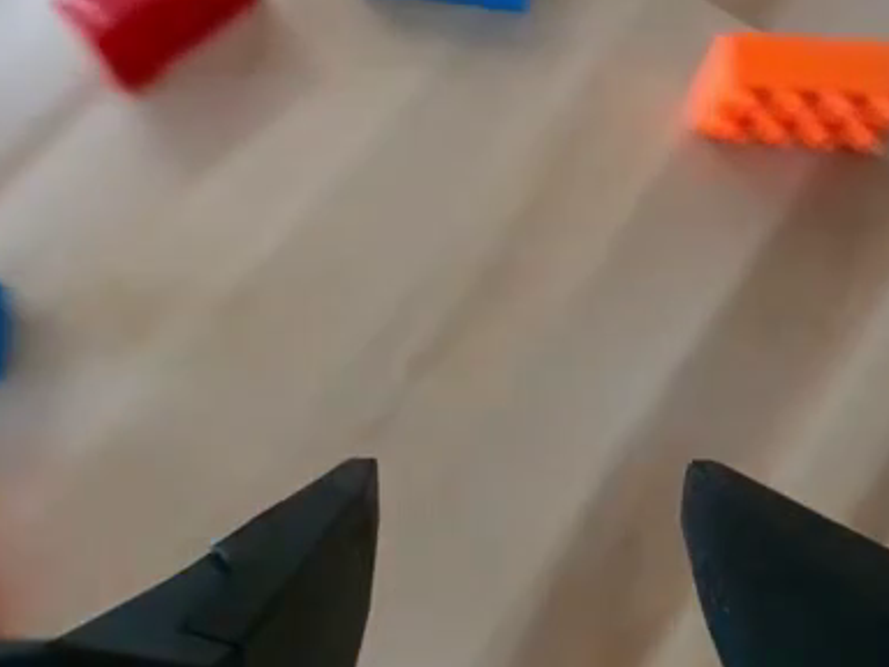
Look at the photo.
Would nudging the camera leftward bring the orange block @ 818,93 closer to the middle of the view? no
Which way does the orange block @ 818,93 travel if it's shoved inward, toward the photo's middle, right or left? left
